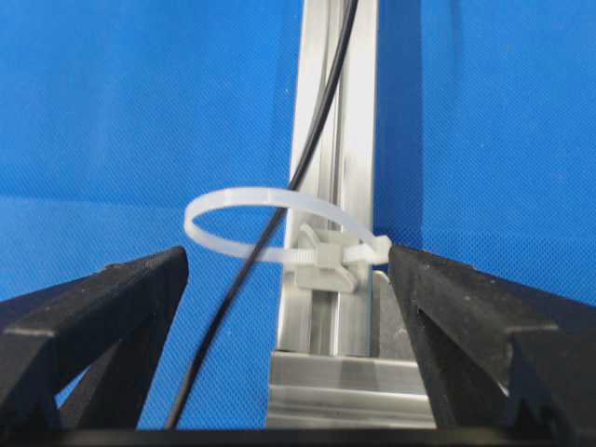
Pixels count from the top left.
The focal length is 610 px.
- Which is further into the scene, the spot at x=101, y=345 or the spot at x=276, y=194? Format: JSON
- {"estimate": "spot at x=276, y=194"}
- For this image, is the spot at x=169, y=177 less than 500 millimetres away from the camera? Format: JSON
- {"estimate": true}
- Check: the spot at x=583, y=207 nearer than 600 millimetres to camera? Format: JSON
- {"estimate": true}
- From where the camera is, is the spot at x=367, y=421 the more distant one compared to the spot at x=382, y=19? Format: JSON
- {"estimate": false}
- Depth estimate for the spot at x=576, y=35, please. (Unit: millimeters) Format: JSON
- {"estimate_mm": 275}
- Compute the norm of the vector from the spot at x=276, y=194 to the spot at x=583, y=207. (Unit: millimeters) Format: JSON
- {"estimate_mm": 150}
